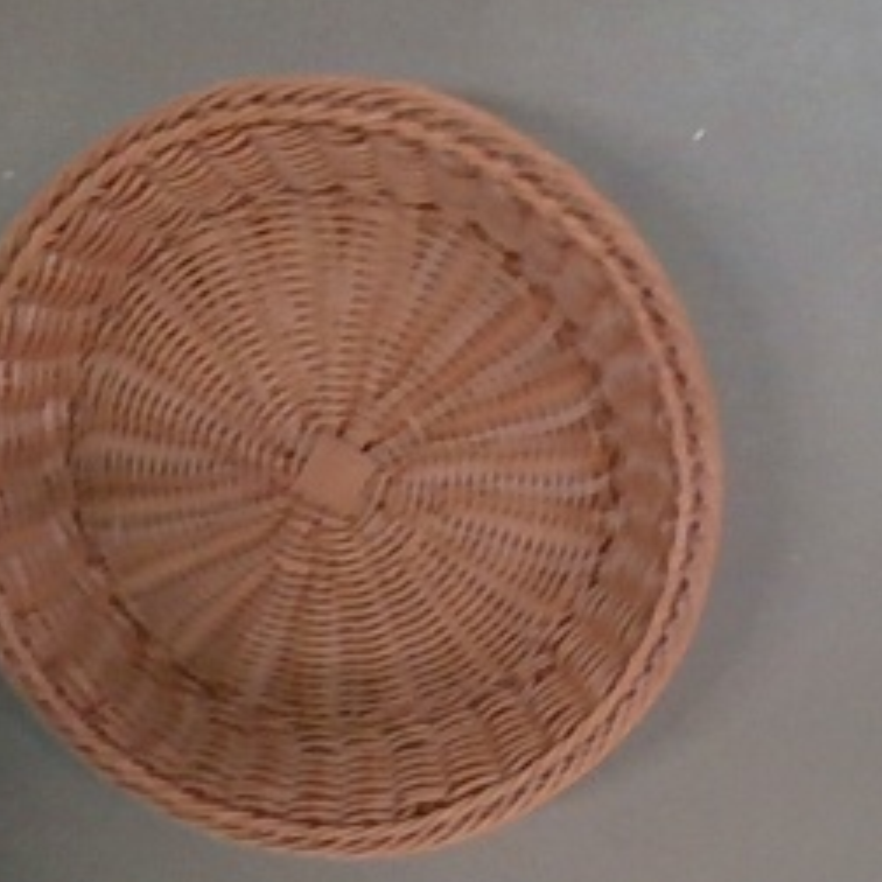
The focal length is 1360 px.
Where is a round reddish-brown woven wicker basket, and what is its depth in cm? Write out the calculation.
Location: (327, 432)
Opposite edges: (2, 246), (660, 685)
Apparent size = √((660 − 2)² + (685 − 246)²) = 791 px
True size ≈ 28.9 cm
Depth = focal length × true size / apparent size = 1360 × 28.9 / 791 = 49.7 cm
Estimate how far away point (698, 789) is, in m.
0.587
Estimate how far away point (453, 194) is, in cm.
49.1
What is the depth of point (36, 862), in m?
0.619
